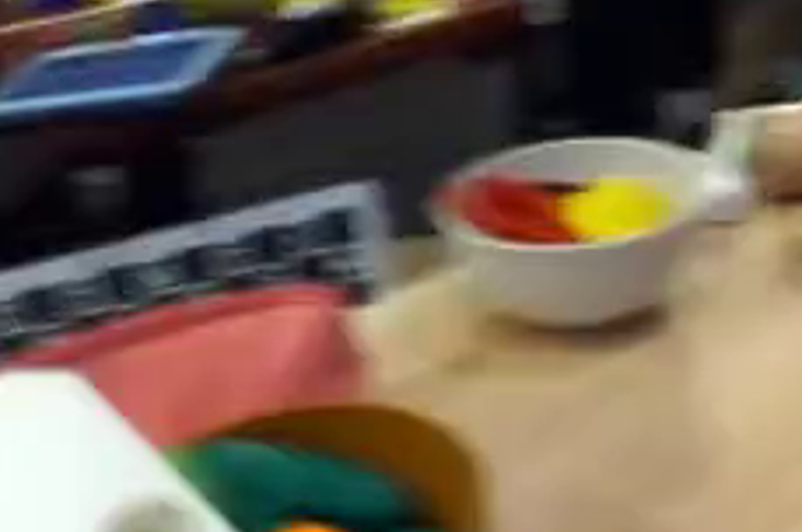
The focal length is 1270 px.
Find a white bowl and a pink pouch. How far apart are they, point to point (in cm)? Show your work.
White bowl: at (586, 281), depth ≈ 67.7 cm
Pink pouch: at (229, 358), depth ≈ 62.9 cm
Offset in the image plane ≈ 19.0 cm
Depth offset = 67.7 - 62.9 = 4.8 cm
Total distance = √(offset in the image plane² + depth offset²) = √(19.0² + 4.8²) = 19.6 cm
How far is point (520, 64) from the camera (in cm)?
316.4
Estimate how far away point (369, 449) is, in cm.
51.6
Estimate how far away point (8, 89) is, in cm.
165.8
